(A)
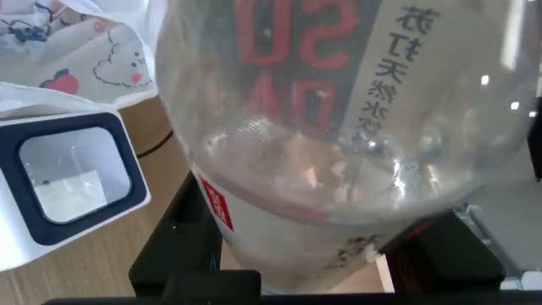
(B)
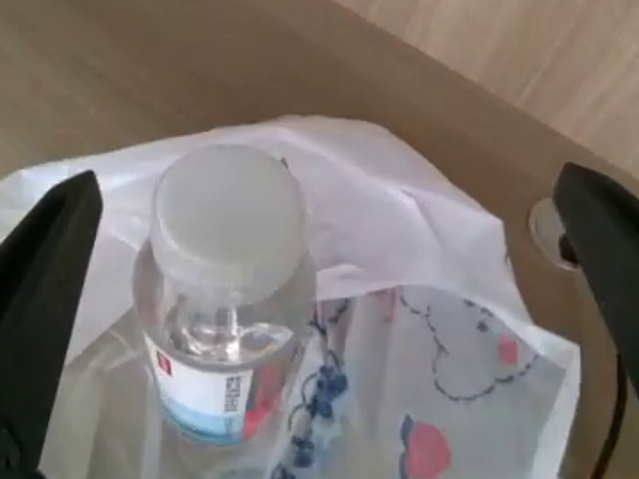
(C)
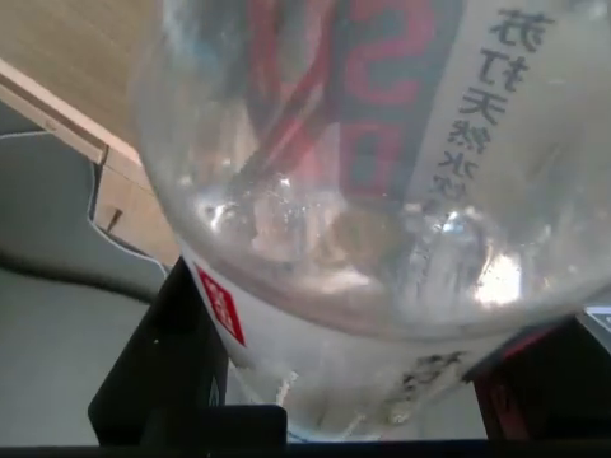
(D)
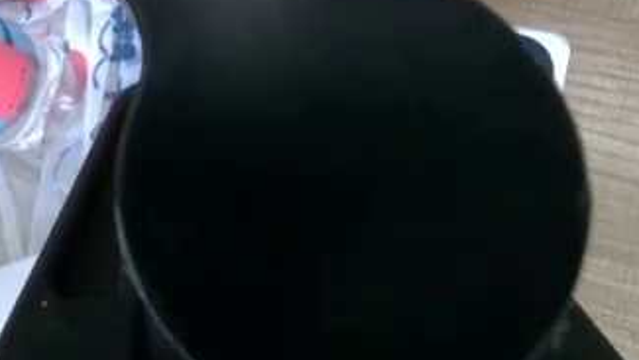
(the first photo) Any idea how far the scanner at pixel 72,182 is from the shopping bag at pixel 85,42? about 164mm
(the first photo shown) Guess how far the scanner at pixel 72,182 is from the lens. about 209mm
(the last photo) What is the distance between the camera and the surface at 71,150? about 301mm
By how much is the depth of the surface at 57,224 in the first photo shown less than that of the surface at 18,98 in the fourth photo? 64mm
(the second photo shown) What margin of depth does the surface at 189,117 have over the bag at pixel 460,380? about 128mm
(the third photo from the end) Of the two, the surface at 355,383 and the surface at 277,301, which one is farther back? the surface at 355,383
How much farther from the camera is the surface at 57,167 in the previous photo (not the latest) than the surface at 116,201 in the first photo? 724mm
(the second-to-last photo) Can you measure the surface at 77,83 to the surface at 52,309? about 768mm
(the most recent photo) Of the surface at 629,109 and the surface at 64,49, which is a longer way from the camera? the surface at 64,49
